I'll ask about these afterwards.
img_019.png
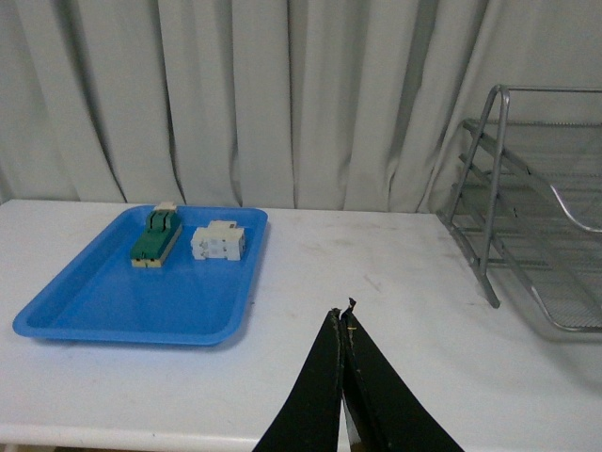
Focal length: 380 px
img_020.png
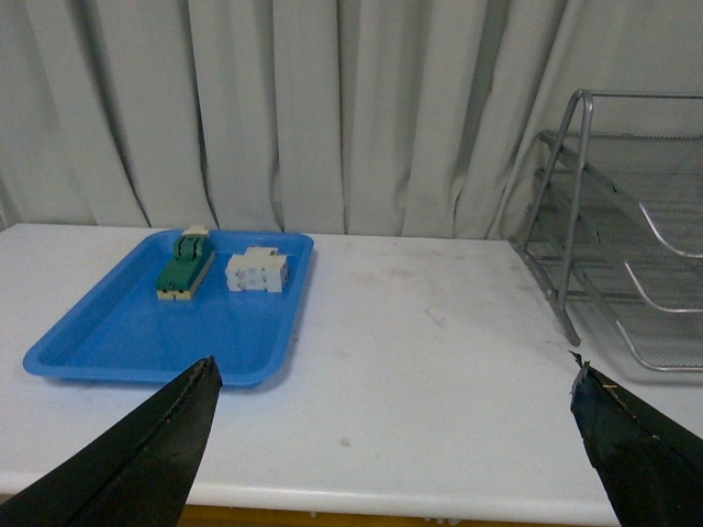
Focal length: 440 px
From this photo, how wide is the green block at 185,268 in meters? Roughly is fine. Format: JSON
{"result_m": 0.06}

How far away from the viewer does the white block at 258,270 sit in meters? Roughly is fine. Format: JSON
{"result_m": 0.59}

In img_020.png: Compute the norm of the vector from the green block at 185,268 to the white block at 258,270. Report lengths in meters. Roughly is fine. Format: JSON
{"result_m": 0.11}

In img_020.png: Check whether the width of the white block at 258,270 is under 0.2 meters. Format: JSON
{"result": true}

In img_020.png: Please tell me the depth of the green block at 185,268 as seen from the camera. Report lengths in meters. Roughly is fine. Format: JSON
{"result_m": 0.60}

